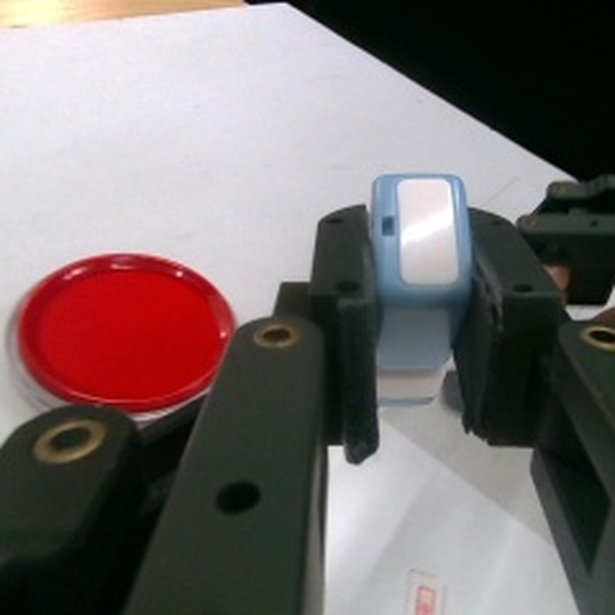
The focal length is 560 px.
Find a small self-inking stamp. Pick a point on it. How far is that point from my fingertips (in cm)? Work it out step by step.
Where the fingertips would meet: at (396, 283), depth ≈ 10.8 cm
Small self-inking stamp: at (421, 247), depth ≈ 9.9 cm
Forward = object depth − fingertip depth = 9.9 − 10.8 = -0.9 cm
Right of the fingertips ≈ 0.4 cm
Down from the fingertips ≈ -0.6 cm
Distance = √(forward² + right² + down²) = √((-0.9)² + 0.4² + (-0.6)²) = 1.2 cm
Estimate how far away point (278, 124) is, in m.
0.38
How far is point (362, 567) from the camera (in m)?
0.19
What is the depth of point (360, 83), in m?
0.47
